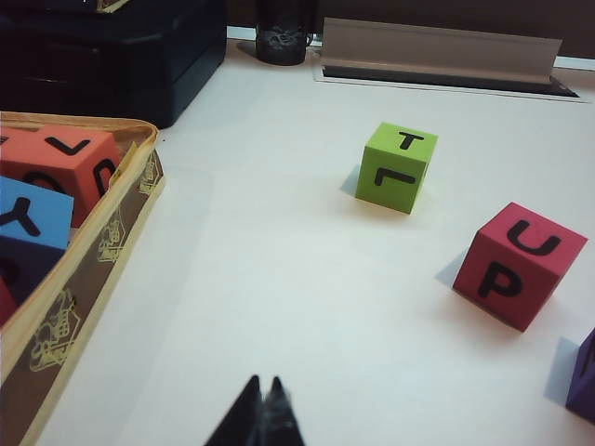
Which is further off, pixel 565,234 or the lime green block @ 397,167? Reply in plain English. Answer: Of pixel 565,234 and the lime green block @ 397,167, the more remote from the camera is the lime green block @ 397,167.
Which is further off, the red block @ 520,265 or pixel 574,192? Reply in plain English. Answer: Of the red block @ 520,265 and pixel 574,192, the more remote from the camera is pixel 574,192.
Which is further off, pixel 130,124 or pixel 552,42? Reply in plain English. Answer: Of pixel 130,124 and pixel 552,42, the more remote from the camera is pixel 552,42.
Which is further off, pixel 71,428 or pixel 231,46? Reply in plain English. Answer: Of pixel 71,428 and pixel 231,46, the more remote from the camera is pixel 231,46.
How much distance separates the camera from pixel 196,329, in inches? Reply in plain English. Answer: The distance from the camera to pixel 196,329 is 9.7 inches.
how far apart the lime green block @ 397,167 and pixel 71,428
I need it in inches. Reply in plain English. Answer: Going straight from the lime green block @ 397,167 to pixel 71,428 covers 10.5 inches.
